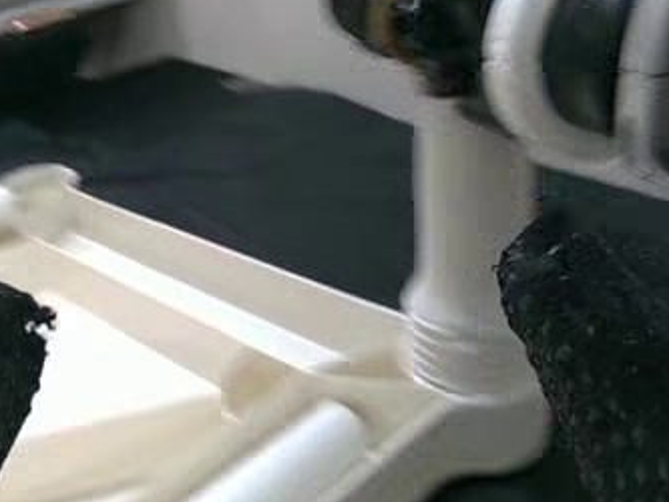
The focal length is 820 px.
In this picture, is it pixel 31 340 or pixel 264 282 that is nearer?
pixel 31 340

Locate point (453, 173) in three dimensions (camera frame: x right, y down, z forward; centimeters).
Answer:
(3.6, -2.5, 26.8)

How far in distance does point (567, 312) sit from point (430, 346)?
0.206 metres

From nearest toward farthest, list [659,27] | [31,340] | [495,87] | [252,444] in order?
[31,340]
[659,27]
[495,87]
[252,444]

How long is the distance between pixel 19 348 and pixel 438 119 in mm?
192

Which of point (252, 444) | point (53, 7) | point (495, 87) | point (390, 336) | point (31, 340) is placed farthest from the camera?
point (53, 7)

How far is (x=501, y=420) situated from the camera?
0.972ft

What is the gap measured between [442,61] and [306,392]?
0.461ft

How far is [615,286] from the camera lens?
8.6 cm

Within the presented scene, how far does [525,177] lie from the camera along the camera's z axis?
273 mm

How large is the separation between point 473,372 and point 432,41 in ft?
0.394

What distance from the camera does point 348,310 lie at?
0.360 m

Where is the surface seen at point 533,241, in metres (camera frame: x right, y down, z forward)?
(0.023, -0.001, 0.102)

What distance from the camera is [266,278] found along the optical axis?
38.8 cm

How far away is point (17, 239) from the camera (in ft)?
1.491

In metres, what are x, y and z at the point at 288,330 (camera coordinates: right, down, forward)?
(-0.023, 0.037, 0.385)

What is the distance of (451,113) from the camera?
10.13 inches

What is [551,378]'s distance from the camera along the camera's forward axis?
0.096 metres

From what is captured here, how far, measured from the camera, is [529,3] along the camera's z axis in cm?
20.0

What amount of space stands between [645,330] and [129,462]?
0.863ft

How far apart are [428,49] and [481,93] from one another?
0.020m

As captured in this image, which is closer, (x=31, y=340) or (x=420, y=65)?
(x=31, y=340)

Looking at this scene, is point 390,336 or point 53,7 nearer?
point 390,336
